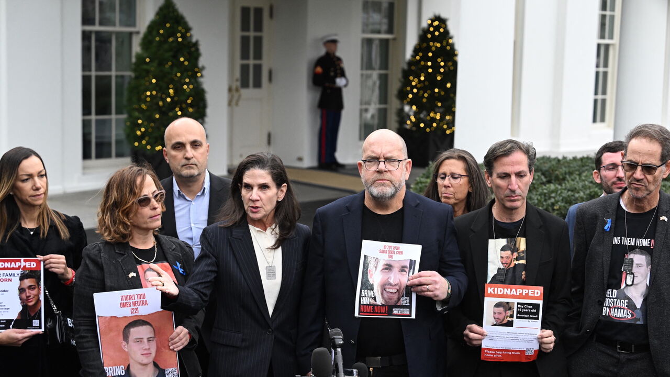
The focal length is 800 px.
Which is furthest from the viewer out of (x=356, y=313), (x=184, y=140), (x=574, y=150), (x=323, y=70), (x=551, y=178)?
(x=323, y=70)

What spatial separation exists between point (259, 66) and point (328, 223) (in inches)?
475

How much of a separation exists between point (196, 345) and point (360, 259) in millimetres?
1007

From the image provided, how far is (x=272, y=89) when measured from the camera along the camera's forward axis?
1592 cm

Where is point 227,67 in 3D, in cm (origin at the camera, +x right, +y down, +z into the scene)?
(-191, -216, 1432)

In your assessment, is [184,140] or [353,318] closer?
[353,318]

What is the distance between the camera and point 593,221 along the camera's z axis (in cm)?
420

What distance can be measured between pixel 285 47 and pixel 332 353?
496 inches

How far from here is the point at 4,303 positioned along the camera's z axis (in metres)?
4.31

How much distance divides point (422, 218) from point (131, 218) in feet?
4.77

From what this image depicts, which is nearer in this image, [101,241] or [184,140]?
[101,241]

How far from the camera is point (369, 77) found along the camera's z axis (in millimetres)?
17297

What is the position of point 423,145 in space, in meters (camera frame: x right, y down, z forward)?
(1.82, -0.88, 16.48)

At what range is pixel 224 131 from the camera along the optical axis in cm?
1430

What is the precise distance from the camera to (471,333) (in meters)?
3.93

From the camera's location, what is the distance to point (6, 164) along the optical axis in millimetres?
4555

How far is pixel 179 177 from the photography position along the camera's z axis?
5109 millimetres

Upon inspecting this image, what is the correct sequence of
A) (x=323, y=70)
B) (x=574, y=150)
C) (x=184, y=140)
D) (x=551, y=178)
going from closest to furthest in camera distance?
(x=184, y=140)
(x=551, y=178)
(x=574, y=150)
(x=323, y=70)

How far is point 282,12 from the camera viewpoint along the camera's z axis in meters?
15.6

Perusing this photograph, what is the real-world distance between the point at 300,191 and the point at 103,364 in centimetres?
939

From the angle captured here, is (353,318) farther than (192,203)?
No

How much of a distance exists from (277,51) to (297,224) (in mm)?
11893

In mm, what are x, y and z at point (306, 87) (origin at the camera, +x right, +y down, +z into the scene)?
(-542, -1951, 15547)
